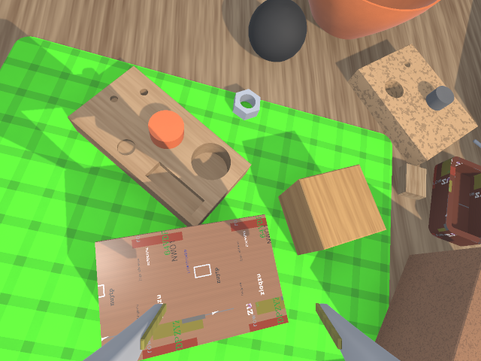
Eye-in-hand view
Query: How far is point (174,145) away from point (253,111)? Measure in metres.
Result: 0.092 metres
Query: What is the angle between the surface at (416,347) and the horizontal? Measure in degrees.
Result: 90°
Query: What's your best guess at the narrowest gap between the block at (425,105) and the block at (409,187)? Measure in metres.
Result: 0.003 metres
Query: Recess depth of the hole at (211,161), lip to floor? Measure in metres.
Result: 0.022 metres
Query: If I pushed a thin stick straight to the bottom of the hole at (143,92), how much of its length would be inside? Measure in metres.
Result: 0.010 metres
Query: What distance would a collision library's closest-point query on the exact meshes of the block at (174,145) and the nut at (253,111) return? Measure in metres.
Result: 0.043 metres
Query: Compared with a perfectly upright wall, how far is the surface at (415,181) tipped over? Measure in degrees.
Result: 90°
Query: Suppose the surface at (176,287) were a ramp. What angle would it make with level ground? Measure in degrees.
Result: 0°
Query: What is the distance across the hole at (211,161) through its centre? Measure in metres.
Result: 0.035 metres
